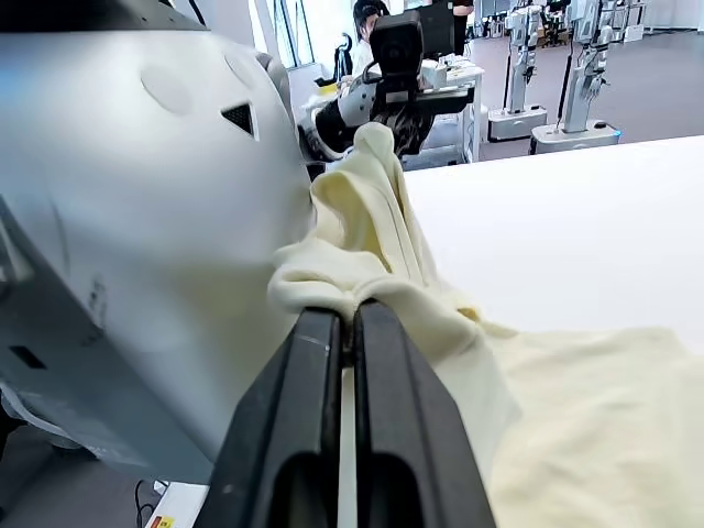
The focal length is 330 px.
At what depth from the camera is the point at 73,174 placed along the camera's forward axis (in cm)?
11.4

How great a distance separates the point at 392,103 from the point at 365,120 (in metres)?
0.05

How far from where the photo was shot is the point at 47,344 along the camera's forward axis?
12.5cm

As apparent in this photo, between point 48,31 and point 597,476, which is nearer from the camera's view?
point 48,31

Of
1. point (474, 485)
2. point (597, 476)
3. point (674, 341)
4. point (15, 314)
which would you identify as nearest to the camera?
point (474, 485)

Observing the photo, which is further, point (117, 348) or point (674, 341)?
point (674, 341)

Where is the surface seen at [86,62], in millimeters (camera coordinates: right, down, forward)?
(-104, -86, 129)

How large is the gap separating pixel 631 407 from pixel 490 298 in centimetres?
18.2

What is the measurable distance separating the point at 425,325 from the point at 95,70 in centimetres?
16.2

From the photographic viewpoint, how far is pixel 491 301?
415 millimetres

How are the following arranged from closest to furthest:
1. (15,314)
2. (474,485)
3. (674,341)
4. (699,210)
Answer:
1. (474,485)
2. (15,314)
3. (674,341)
4. (699,210)

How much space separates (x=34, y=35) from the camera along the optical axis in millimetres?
127

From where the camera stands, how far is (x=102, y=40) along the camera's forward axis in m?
0.14

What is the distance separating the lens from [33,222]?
0.11 metres

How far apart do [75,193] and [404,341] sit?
0.400 feet

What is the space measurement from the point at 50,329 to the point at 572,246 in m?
0.56

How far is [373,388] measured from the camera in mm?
64

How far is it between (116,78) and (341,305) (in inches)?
5.43

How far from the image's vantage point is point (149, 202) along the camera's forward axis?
0.420 ft

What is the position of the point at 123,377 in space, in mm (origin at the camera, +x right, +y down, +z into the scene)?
(-92, 39, 136)

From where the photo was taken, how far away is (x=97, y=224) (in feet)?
0.39

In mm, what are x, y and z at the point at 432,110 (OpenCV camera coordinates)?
(73, -155, 301)
